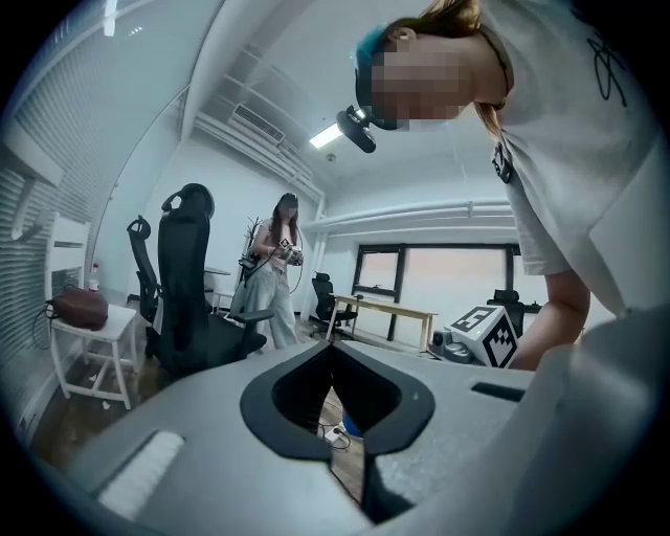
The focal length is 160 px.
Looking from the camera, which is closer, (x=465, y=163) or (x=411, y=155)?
(x=465, y=163)

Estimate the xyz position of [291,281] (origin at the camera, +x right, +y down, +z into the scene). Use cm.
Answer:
(-86.7, 37.3, 329.9)

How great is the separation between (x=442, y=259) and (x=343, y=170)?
260.0 cm

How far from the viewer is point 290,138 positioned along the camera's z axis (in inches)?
97.26

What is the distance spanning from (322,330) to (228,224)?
7.847ft

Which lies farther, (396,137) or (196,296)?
(396,137)

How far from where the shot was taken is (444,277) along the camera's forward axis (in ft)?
6.853

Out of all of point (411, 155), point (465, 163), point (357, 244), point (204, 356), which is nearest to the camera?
point (204, 356)

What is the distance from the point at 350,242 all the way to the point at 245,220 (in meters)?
2.040

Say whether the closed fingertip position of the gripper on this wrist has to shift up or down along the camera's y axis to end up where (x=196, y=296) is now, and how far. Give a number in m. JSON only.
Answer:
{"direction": "down", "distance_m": 0.069}

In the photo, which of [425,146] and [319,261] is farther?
[319,261]

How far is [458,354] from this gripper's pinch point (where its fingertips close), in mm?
147

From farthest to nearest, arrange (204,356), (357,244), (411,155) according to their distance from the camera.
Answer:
(357,244), (411,155), (204,356)

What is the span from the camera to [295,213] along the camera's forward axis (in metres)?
1.311

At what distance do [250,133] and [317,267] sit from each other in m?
2.807

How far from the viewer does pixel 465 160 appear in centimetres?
183.8

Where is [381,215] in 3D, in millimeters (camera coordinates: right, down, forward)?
(723, -712, 2204)

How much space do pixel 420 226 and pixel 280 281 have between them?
209.8 cm

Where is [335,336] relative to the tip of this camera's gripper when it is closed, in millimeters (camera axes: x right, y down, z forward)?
(44, 1109, 2267)

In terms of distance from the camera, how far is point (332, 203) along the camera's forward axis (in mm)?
3579

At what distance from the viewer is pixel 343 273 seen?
3.163 meters

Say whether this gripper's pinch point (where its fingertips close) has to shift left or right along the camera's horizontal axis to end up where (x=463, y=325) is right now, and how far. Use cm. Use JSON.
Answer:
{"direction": "right", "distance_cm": 16.3}

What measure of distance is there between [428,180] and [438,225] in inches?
34.74

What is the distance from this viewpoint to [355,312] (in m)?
2.430

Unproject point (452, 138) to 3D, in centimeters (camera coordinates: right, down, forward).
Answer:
(173.8, -180.6, 158.5)

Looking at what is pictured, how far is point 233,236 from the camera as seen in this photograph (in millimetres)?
2369

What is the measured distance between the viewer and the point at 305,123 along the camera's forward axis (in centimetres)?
212.7
